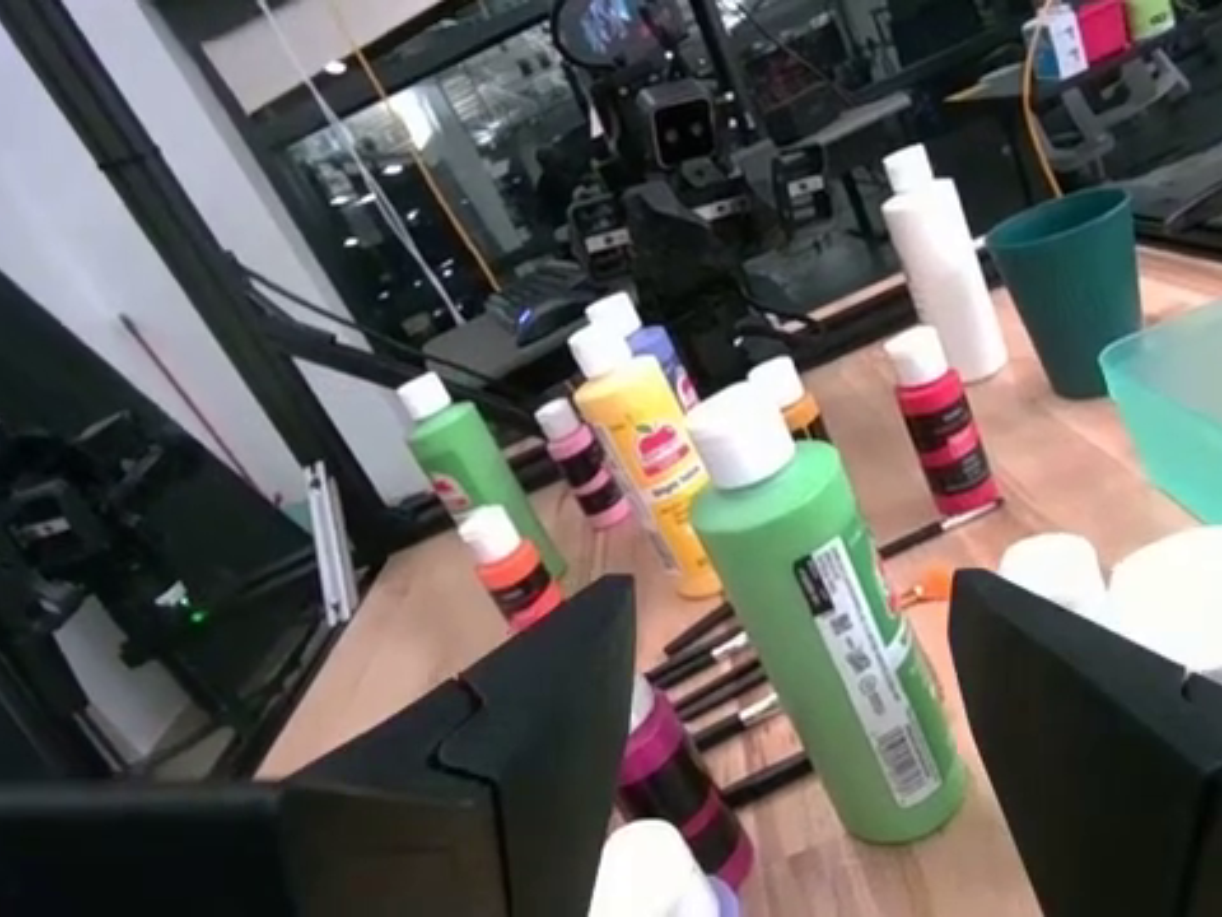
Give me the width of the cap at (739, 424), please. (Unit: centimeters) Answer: 2.5 centimeters
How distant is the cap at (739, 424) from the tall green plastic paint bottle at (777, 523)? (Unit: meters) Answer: 0.029 meters
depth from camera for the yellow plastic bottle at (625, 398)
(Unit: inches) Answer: 16.8 inches
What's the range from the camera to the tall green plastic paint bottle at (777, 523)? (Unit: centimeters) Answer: 22.8 centimeters
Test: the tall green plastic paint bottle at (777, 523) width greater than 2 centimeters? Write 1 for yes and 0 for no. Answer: 1
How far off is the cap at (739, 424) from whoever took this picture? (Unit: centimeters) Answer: 22.9 centimeters
